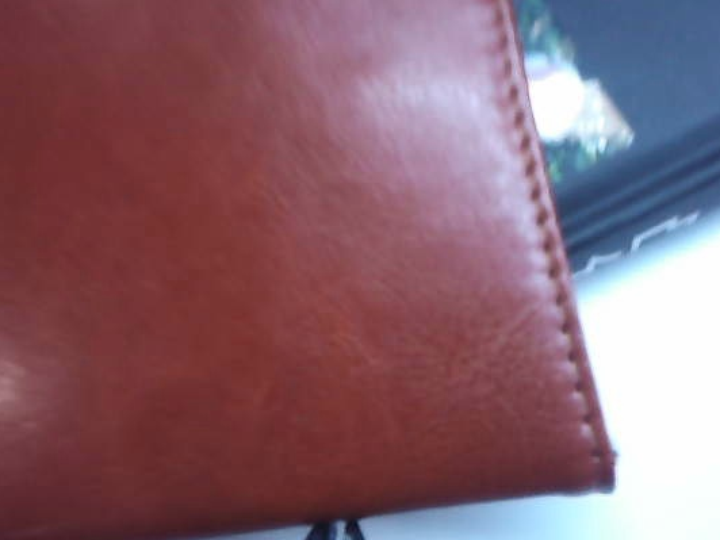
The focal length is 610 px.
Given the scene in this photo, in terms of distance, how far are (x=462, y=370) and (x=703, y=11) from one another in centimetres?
8.4

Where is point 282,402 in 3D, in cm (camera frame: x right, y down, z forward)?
(-1.2, 2.1, 9.6)

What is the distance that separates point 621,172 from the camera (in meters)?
0.112

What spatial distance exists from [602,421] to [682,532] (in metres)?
0.051

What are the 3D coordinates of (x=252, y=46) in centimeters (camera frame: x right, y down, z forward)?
(-1.9, -3.9, 10.9)

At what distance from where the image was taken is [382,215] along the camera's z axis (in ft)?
0.328

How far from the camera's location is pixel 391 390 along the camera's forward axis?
9.3 centimetres

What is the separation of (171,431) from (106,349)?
1.7 centimetres

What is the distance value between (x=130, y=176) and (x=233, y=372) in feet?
0.126

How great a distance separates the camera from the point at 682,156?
0.111 m

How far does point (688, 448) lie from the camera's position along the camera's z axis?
0.123 m

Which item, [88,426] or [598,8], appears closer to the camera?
[88,426]

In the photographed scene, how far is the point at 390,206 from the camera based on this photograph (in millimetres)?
100

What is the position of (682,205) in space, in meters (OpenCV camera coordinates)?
(0.060, -0.012, 0.113)

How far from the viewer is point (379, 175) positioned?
0.332 ft

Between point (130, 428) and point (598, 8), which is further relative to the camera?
point (598, 8)

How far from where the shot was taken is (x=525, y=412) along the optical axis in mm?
90

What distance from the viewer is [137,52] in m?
0.112

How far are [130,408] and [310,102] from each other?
5.8 cm

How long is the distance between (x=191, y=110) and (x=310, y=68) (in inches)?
0.86
